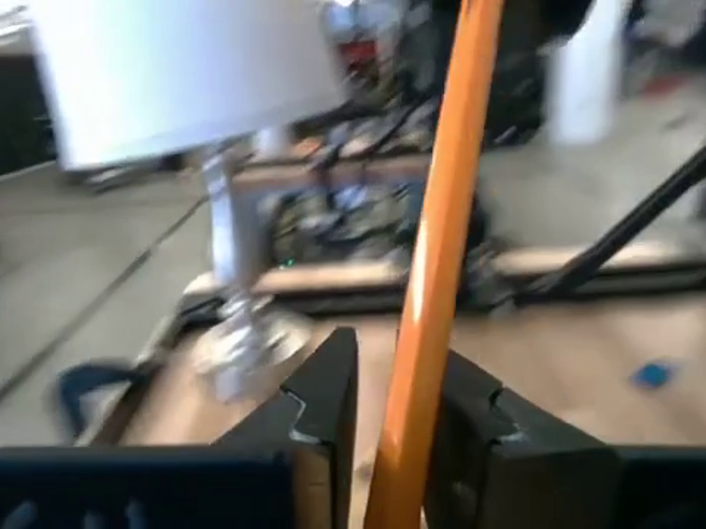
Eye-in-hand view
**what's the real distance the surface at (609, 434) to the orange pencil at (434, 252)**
~42.7 cm

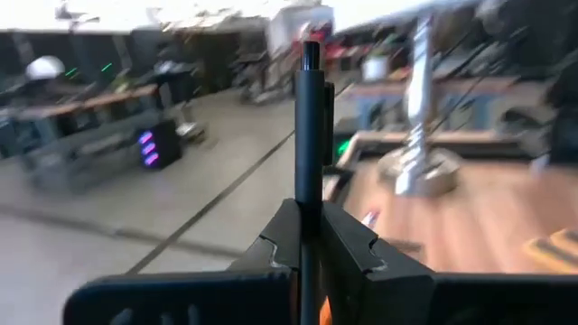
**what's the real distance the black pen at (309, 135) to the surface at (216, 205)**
~232.4 cm

